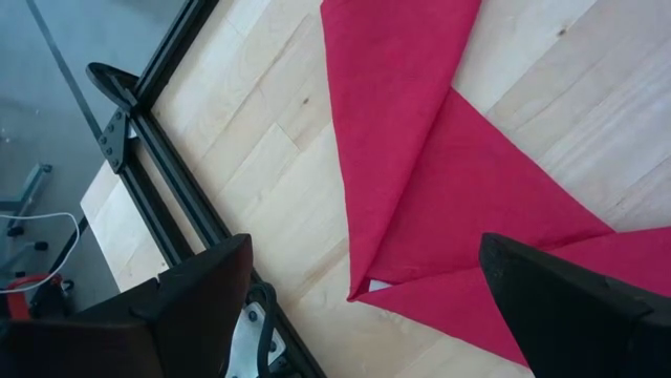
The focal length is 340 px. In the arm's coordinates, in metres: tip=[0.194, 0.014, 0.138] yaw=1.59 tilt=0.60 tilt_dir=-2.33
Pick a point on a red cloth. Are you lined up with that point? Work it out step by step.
Red cloth: at (444, 184)
Spot straight below the gripper: (444, 230)
Offset right in the image ≈ 0.001 m
Offset up in the image ≈ 0.033 m
Image right, in the arm's axes = (cos(yaw), sin(yaw)) = (cos(1.59), sin(1.59)) = (-0.019, 1.000)
Image up, in the arm's axes = (-sin(yaw), cos(yaw)) = (-1.000, -0.019)
Move = offset right * image right + offset up * image up = 0.001 * (-0.019, 1.000) + 0.033 * (-1.000, -0.019) = (-0.033, 0.000) m
New position = tip + move = (0.194, 0.014) + (-0.033, 0.000) = (0.161, 0.014) m
Length of the move = sqrt((-0.033)^2 + 0.000^2) = 0.033 m
Lined up (within 0.02 m)? 0.033 >= 0.02, so no
